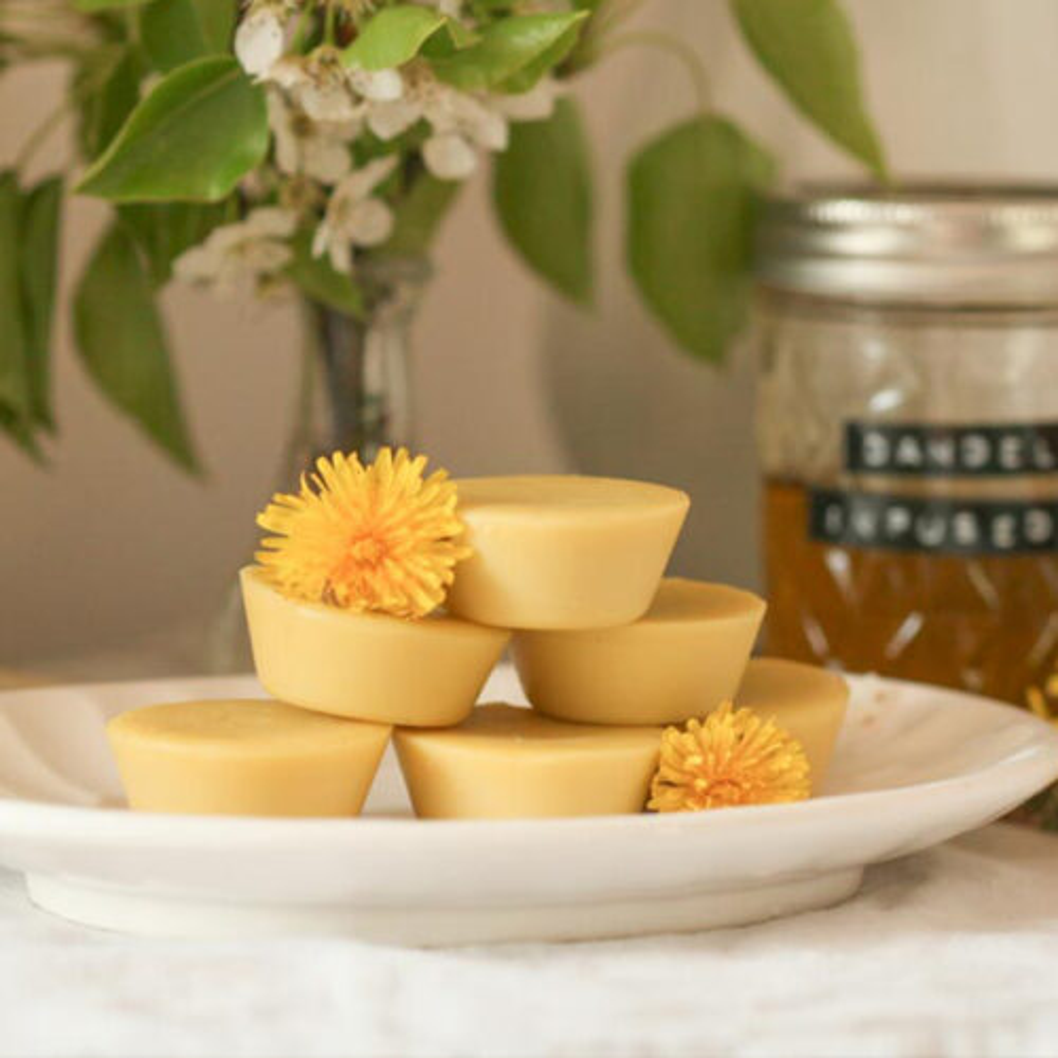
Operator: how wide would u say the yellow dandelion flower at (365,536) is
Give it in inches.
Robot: Roughly 1.4 inches.
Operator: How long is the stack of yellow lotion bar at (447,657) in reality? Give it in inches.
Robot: Around 5.0 inches, longest side.
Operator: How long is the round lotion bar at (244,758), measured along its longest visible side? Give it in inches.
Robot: 1.8 inches end to end.
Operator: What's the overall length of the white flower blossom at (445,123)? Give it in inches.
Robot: That's around 1.2 inches.
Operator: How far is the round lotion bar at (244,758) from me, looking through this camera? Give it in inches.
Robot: 20.7 inches.
